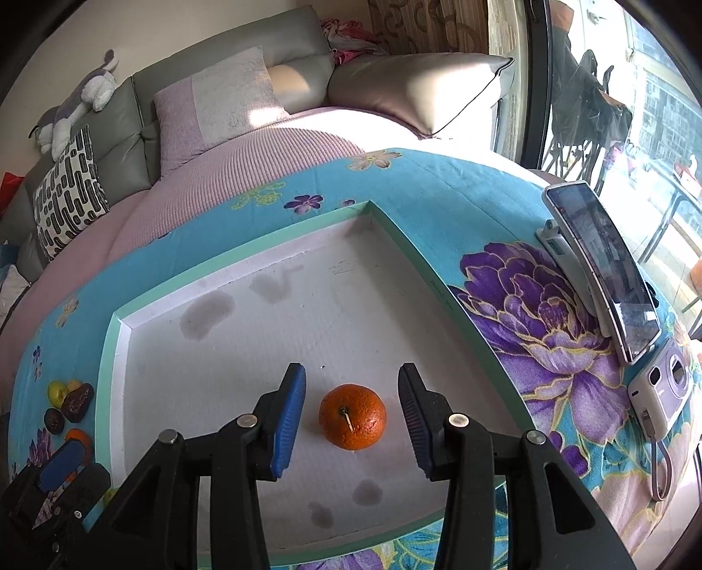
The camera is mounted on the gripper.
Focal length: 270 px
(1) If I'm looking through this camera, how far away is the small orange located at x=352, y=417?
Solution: approximately 12.2 cm
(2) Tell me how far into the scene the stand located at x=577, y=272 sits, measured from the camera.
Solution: approximately 17.5 cm
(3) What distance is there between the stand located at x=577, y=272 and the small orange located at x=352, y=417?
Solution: approximately 22.3 cm
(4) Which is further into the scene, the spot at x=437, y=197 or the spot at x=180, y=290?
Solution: the spot at x=437, y=197
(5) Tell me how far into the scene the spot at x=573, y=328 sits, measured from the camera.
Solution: approximately 14.9 cm
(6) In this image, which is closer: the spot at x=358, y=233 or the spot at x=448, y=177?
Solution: the spot at x=358, y=233
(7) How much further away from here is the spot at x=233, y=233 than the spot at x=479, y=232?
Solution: approximately 7.0 cm
